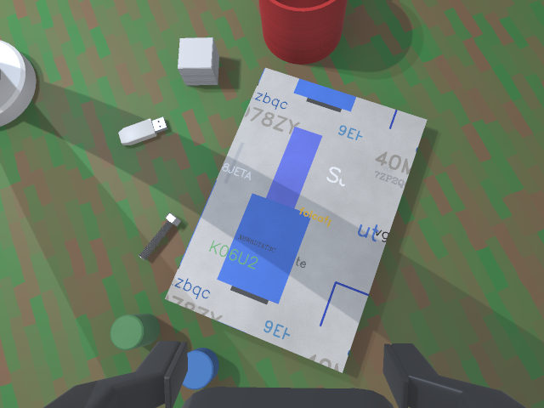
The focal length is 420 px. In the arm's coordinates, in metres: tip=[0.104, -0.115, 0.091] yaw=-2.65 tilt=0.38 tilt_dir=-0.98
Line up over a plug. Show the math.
Plug: at (142, 131)
Spot straight below the gripper: (291, 328)
Error right in the picture ≈ -0.141 m
Error up in the picture ≈ 0.179 m
Picture right, in the arm's axes = (cos(yaw), sin(yaw)) = (cos(-2.65), sin(-2.65)) = (-0.882, -0.472)
Picture up, in the arm's axes = (-sin(yaw), cos(yaw)) = (0.472, -0.882)
Move = error right × picture right + error up × picture up = -0.141 × (-0.882, -0.472) + 0.179 × (0.472, -0.882) = (0.209, -0.091) m
New position = tip + move = (0.104, -0.115) + (0.209, -0.091) = (0.313, -0.206) m
Distance to move = √(0.209² + (-0.091)²) = 0.228 m
Lined up before the move (within 0.02 m)? 0.228 ≥ 0.02, so no
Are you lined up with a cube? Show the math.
Cube: at (198, 61)
Spot straight below the gripper: (291, 328)
Error right in the picture ≈ -0.085 m
Error up in the picture ≈ 0.236 m
Picture right, in the arm's axes = (cos(yaw), sin(yaw)) = (cos(-2.65), sin(-2.65)) = (-0.882, -0.472)
Picture up, in the arm's axes = (-sin(yaw), cos(yaw)) = (0.472, -0.882)
Move = error right × picture right + error up × picture up = -0.085 × (-0.882, -0.472) + 0.236 × (0.472, -0.882) = (0.186, -0.168) m
New position = tip + move = (0.104, -0.115) + (0.186, -0.168) = (0.290, -0.283) m
Distance to move = √(0.186² + (-0.168)²) = 0.251 m
Lined up (within 0.02 m)? 0.251 ≥ 0.02, so no
